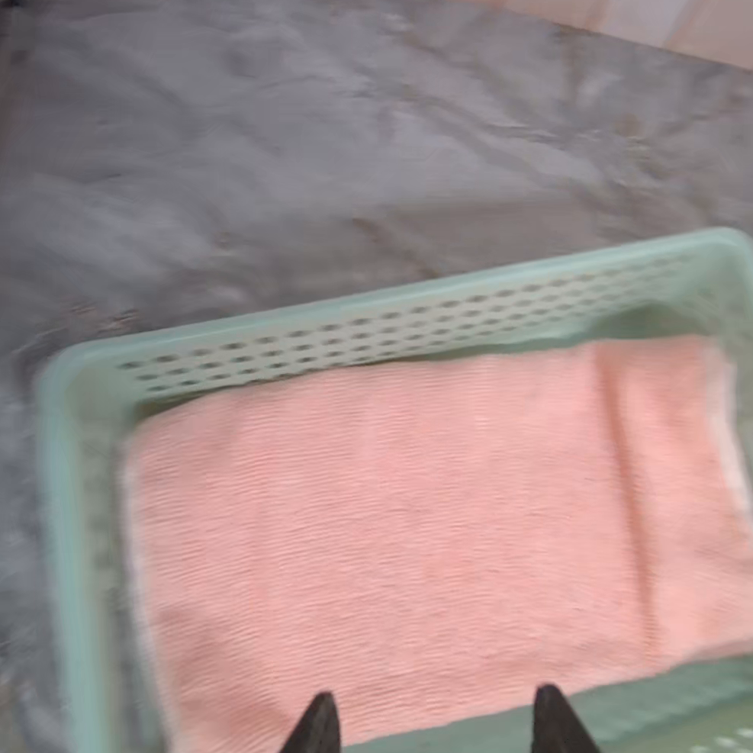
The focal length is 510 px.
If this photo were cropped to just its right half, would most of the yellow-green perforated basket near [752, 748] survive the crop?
yes

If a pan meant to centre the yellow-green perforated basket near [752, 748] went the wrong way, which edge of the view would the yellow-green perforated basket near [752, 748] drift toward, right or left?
right

